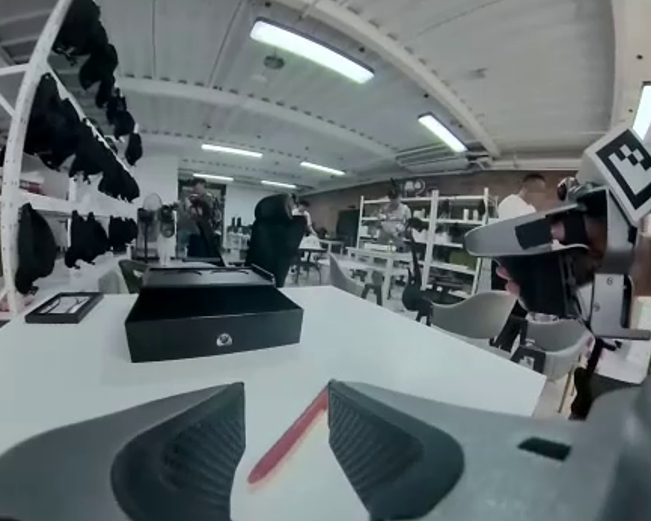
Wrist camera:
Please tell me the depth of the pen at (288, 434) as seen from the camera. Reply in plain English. Maybe 0.15 m.
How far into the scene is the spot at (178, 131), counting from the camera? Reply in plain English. About 3.46 m from the camera.
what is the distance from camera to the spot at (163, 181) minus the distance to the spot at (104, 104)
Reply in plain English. About 3.09 m further away.
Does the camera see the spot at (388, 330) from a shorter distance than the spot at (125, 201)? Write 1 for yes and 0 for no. 1
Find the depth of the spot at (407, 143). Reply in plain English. I'd estimate 4.09 m.
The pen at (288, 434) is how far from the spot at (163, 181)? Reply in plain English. Best guess: 5.23 m.
